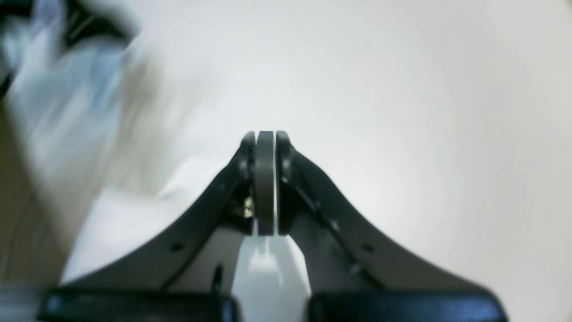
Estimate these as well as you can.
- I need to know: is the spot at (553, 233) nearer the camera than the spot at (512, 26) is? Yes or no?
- Yes.
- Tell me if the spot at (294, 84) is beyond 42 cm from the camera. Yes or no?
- No.
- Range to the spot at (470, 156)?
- 25.3 cm.
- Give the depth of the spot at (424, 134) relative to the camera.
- 26.5 cm.
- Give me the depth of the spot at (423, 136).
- 26.5 cm.
